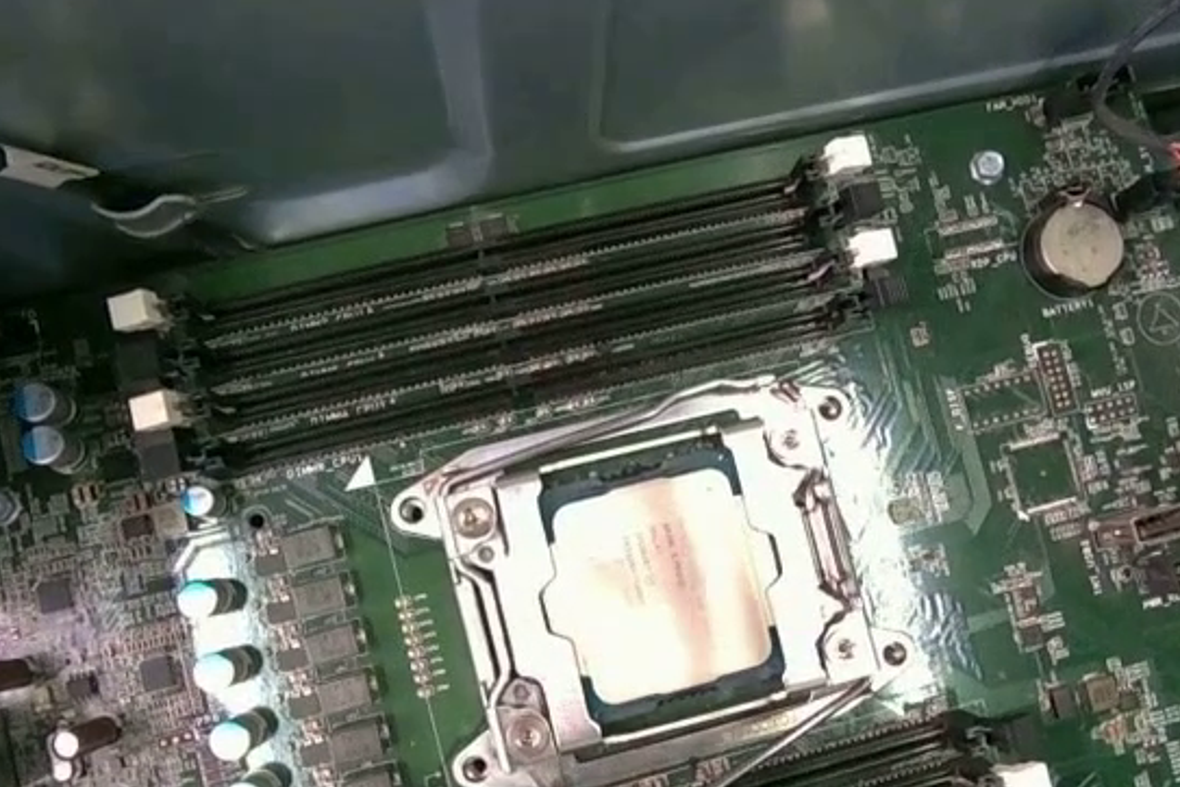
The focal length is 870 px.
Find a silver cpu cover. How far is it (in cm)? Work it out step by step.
Pixel: (650, 559)
Edge pixels: (467, 633), (844, 537)
Span in pixels = √((844 - 467)² + (633 - 537)²) = 389 px
True span ≈ 8.3 cm
Depth = focal length × true span / span in pixels = 870 × 8.3 / 389 = 18.6 cm
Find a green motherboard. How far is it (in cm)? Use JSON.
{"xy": [920, 322], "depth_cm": 19.7}
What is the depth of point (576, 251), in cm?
18.8
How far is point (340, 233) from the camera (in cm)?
18.7
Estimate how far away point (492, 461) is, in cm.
18.2
